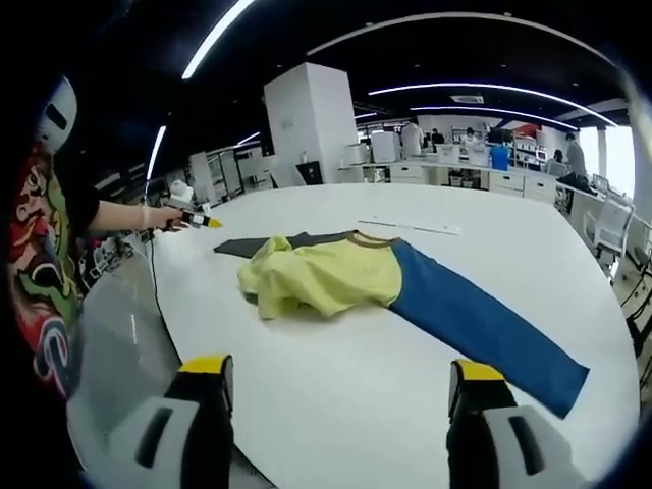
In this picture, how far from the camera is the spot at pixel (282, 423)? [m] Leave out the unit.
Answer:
0.169
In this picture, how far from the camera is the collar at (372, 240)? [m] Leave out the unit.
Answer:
0.504
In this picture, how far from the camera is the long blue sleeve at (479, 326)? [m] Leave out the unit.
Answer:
0.230
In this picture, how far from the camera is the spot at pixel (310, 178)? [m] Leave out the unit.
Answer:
2.826
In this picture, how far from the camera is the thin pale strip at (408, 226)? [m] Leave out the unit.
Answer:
0.561
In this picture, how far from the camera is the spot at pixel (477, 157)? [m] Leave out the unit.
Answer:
1.852
